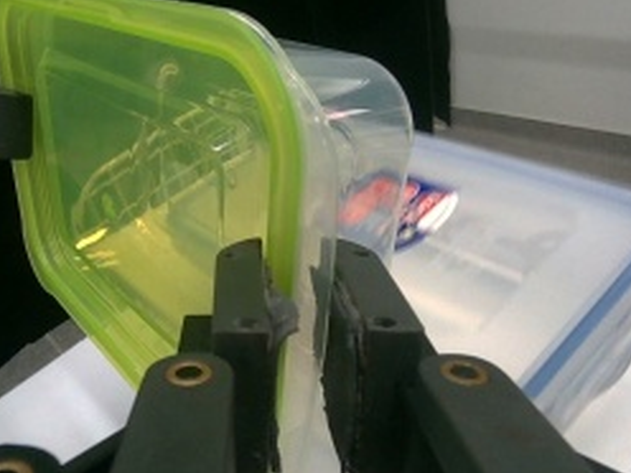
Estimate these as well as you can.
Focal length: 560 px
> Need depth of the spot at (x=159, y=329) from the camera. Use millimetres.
203 millimetres
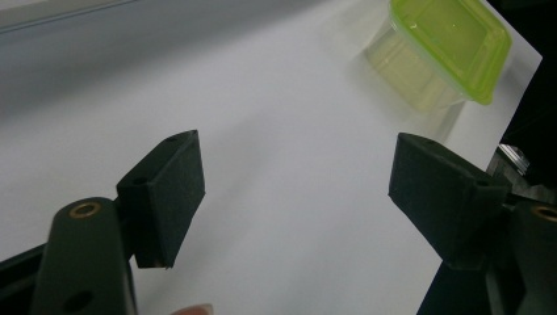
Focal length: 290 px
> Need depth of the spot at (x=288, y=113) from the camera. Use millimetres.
201 millimetres
